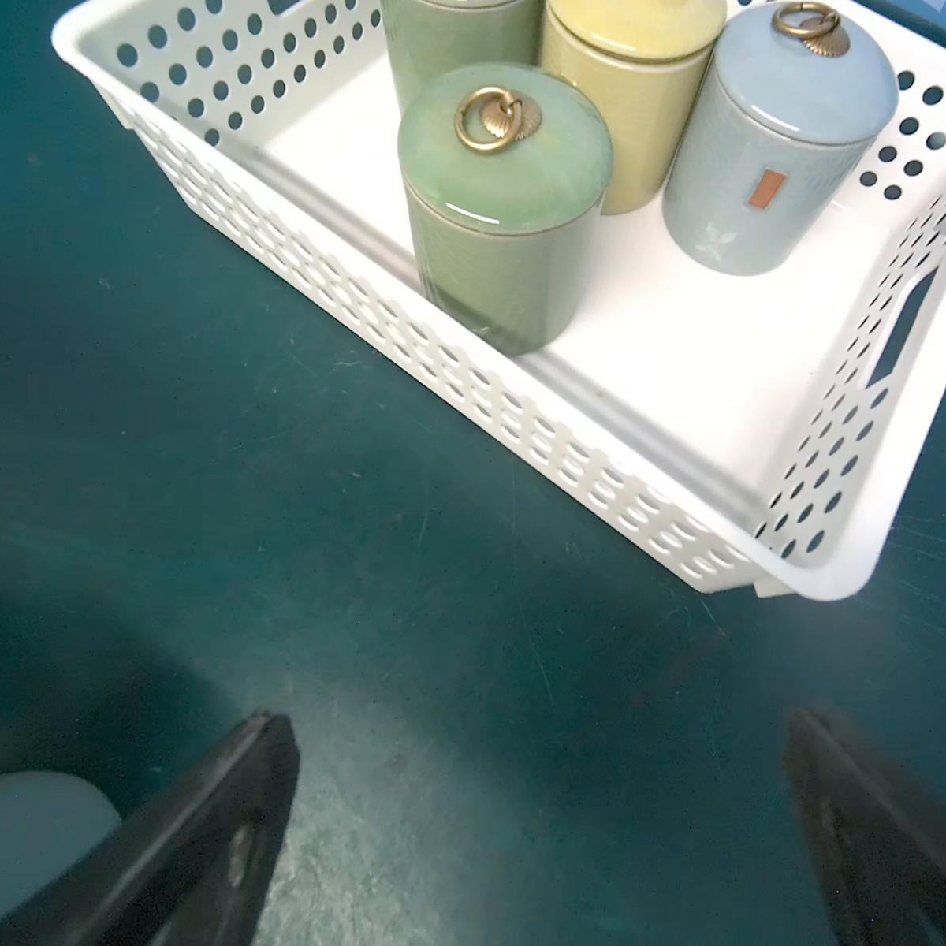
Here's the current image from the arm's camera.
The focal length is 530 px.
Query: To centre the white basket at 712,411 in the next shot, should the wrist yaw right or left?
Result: right
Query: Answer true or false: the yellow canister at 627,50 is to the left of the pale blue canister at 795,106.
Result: true
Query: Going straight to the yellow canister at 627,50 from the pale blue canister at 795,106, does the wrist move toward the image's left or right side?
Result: left
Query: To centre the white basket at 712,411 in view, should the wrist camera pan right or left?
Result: right
